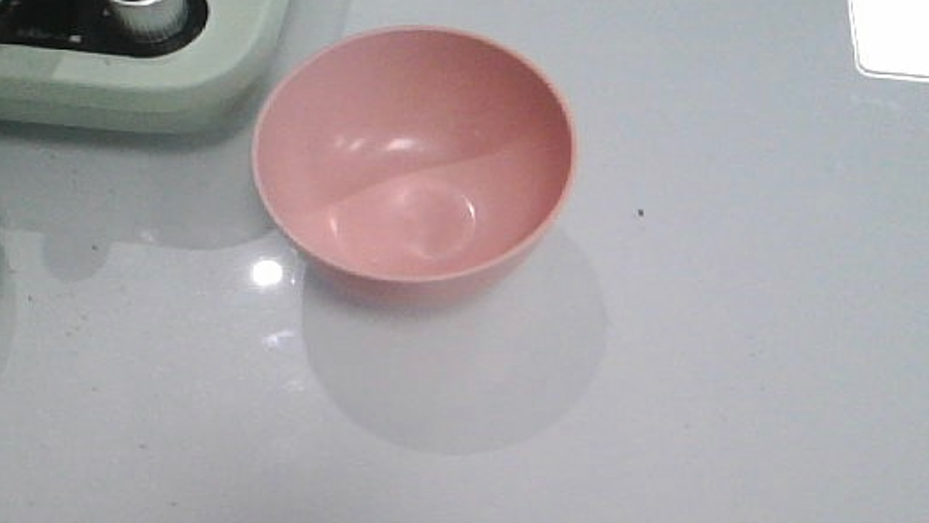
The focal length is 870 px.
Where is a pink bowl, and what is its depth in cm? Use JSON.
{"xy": [415, 149], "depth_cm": 40.5}
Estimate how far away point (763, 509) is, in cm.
34.8
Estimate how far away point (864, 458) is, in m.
0.358
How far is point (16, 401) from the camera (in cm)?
37.5
